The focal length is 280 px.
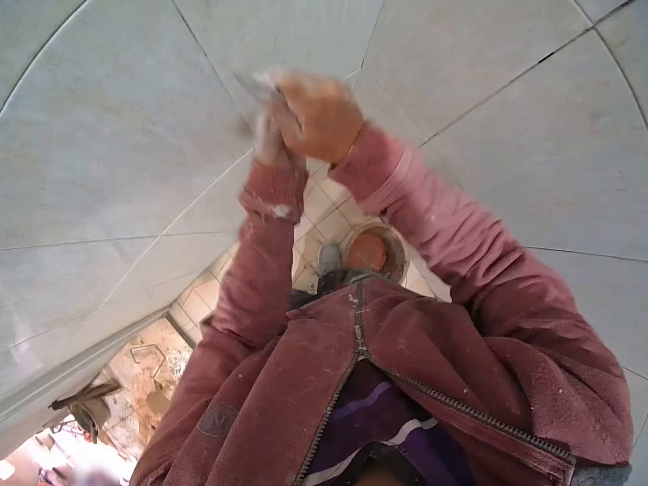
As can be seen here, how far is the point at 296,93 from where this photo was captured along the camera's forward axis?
194mm

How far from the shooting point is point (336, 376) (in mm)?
216

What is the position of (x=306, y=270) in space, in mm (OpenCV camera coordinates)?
(-75, 120, 1201)

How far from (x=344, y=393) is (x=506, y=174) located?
0.364 m

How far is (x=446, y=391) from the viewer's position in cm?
15.7

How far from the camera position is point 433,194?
0.801ft

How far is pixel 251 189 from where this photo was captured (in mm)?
328

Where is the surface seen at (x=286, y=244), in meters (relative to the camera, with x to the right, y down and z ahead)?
(-0.045, 0.002, 0.336)

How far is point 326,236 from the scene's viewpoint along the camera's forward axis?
3.981 feet

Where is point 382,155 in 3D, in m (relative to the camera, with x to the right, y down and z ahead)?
(0.053, -0.078, 0.237)

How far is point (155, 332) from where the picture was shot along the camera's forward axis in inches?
44.17

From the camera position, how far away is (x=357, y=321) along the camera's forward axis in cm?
29.0

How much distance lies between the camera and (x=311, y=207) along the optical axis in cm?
120.1
